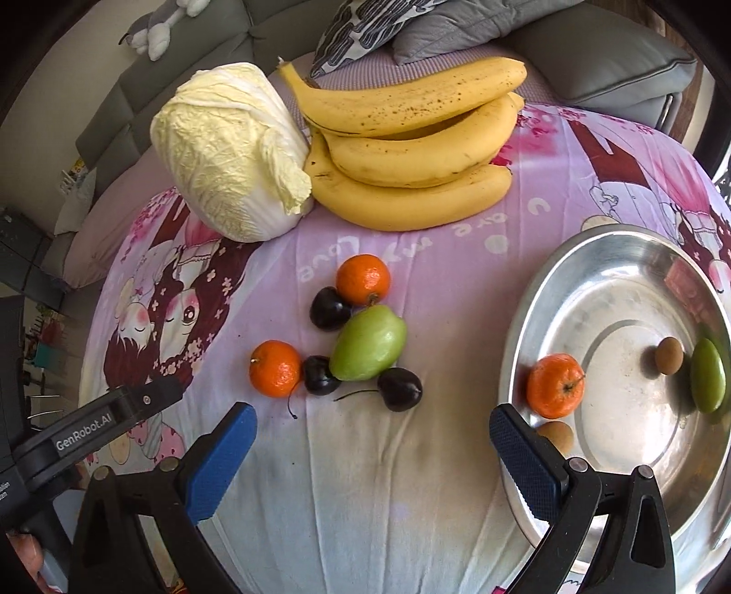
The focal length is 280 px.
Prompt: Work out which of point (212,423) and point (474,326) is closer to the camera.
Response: point (474,326)

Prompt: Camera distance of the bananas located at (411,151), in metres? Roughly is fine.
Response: 0.17 m

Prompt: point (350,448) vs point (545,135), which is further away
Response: point (545,135)

